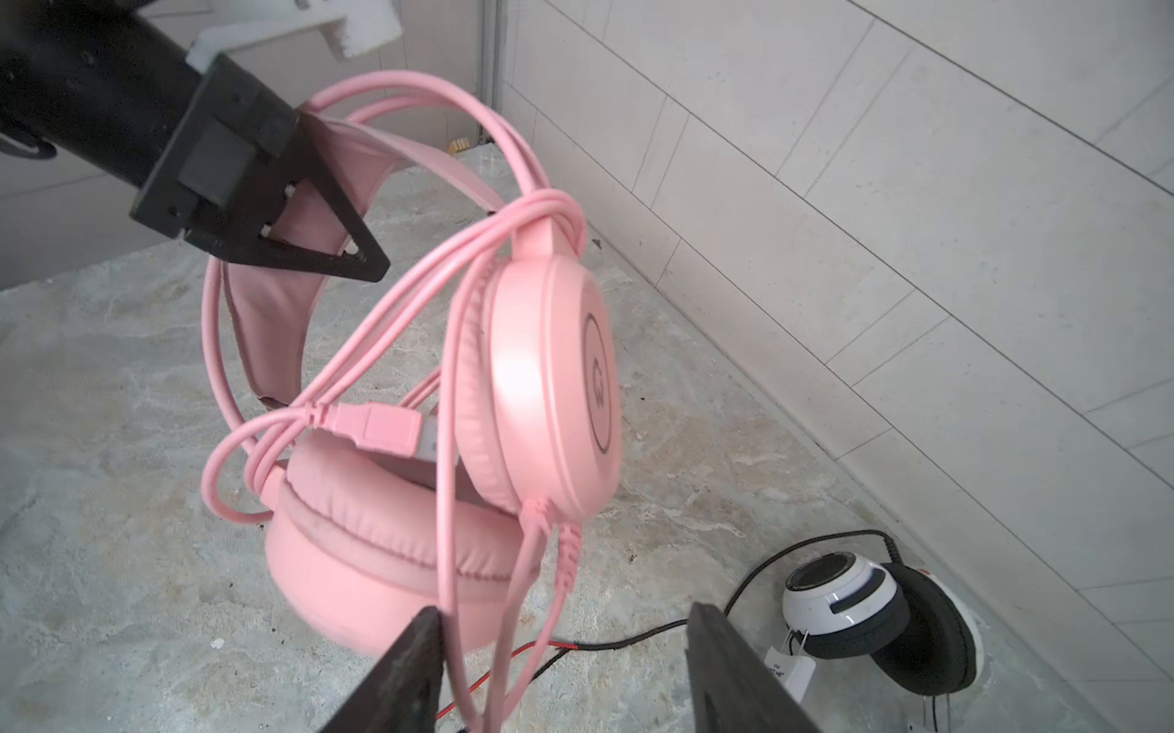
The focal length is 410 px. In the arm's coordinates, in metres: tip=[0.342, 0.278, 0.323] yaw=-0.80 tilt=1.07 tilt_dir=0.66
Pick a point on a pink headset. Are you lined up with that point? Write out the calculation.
Pink headset: at (540, 377)
Going straight down, the gripper lands at: (486, 674)
Offset right in the picture: about -0.009 m, after correcting for the viewing angle (in raw pixels, the point is right of the landing spot)
Offset up in the picture: about 0.054 m
Picture right, in the arm's axes = (cos(yaw), sin(yaw)) = (cos(-0.80), sin(-0.80)) = (0.697, -0.717)
Picture up, in the arm's axes = (-sin(yaw), cos(yaw)) = (0.717, 0.697)
Move = offset right * picture right + offset up * picture up = -0.009 * (0.697, -0.717) + 0.054 * (0.717, 0.697) = (0.032, 0.044) m
New position = tip + move = (0.342, 0.278) + (0.032, 0.044) = (0.374, 0.322) m
Length of the move = sqrt(0.032^2 + 0.044^2) = 0.054 m
Lined up (within 0.02 m)? 0.054 >= 0.02, so no
